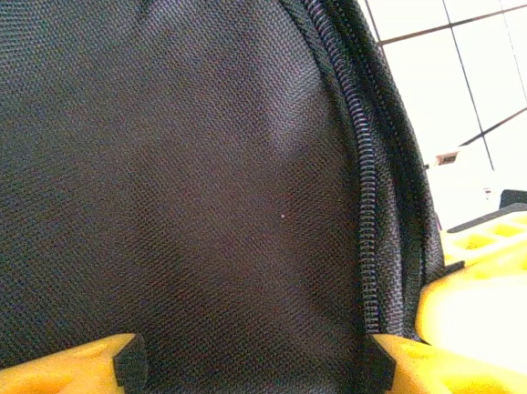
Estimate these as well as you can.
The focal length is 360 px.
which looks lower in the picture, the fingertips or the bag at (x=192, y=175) In the picture, the fingertips appear lower than the bag at (x=192, y=175).
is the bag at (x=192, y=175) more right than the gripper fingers nope
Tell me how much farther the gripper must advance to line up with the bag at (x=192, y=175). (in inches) 1.0 inches from the fingertips.
